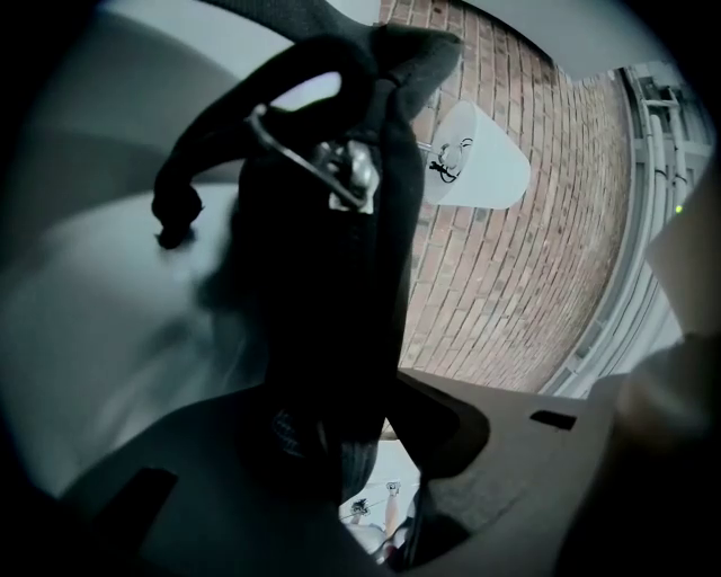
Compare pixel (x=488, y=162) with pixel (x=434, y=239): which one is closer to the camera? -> That would be pixel (x=488, y=162).
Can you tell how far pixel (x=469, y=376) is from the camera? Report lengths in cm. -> Around 70.7 cm.
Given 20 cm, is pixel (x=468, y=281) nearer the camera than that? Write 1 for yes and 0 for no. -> 0
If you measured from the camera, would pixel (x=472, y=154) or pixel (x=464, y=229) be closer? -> Pixel (x=472, y=154) sits closer.
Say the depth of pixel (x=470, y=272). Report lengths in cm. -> Somewhere near 48.8 cm.
